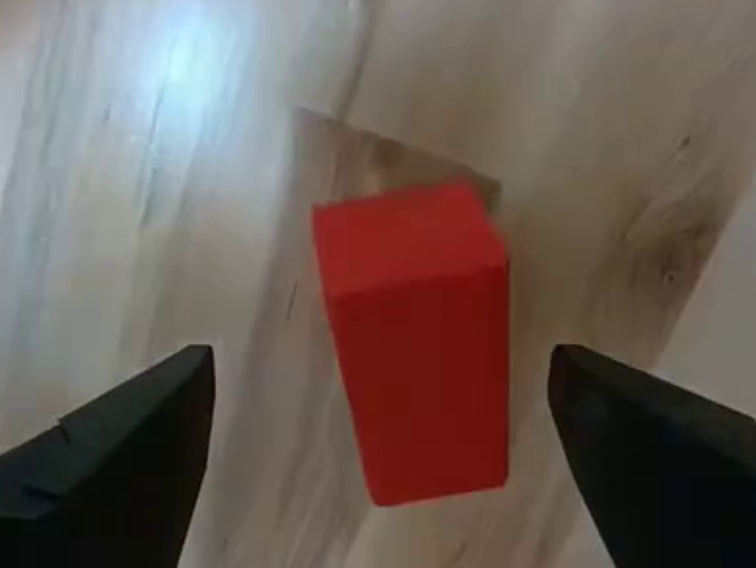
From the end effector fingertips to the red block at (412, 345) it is 0.014 m.
